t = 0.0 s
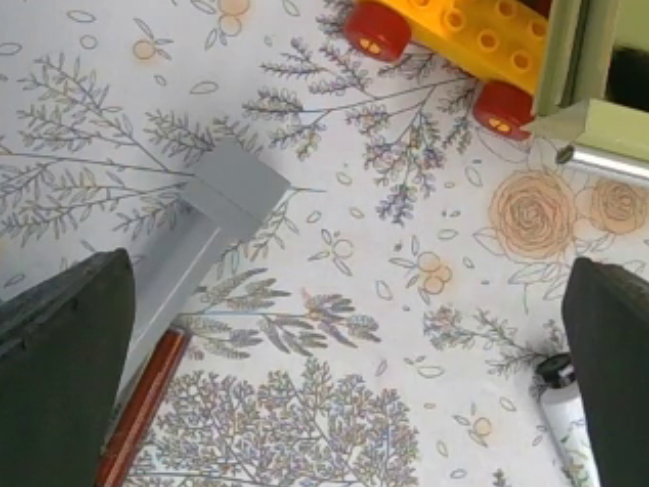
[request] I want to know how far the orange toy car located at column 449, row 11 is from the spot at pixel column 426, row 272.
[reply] ~109 millimeters
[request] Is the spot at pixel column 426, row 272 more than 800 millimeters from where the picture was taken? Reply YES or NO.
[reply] NO
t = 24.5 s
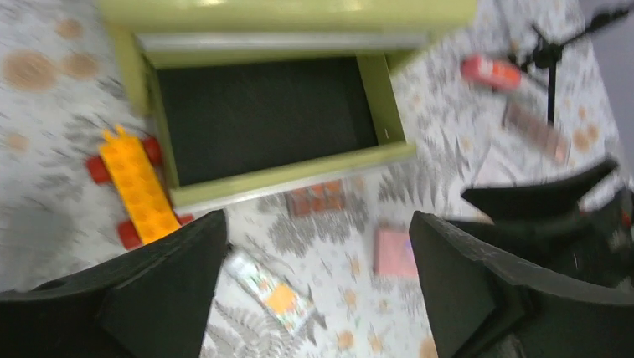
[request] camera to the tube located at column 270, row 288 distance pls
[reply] 352 millimeters or so.
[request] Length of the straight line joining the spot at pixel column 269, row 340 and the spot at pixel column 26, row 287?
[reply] Around 212 millimeters, point to point.
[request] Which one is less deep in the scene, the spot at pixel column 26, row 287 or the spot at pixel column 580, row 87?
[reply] Pretty sure it's the spot at pixel column 26, row 287.
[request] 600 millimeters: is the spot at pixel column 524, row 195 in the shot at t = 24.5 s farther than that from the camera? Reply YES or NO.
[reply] NO
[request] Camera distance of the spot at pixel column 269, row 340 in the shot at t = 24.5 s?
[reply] It's roughly 357 millimeters from the lens.
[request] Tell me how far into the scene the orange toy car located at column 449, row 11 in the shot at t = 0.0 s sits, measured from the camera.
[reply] It's 348 millimeters away.
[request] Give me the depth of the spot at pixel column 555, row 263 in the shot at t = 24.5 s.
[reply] I'd say 234 millimeters.
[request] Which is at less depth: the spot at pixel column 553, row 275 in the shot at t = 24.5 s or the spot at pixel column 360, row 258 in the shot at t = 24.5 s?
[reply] The spot at pixel column 553, row 275 in the shot at t = 24.5 s.
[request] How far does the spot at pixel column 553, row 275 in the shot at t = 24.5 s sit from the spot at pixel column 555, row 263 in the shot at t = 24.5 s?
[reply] Straight line: 186 millimeters.
